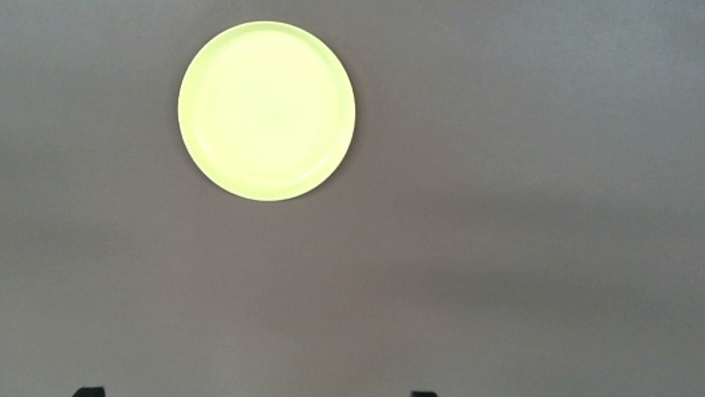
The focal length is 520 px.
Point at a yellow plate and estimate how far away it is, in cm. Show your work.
Location: (265, 95)
Edge pixels: (266, 21), (266, 200)
Span in the image = 200 - 21 = 179 px
True span ~ 18.5 cm
Distance from the camera = focal length * true span / span in the image = 520 * 18.5 / 179 = 53.7 cm
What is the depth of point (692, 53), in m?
0.52
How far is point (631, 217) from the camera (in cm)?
57.0
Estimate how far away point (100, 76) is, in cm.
54.7
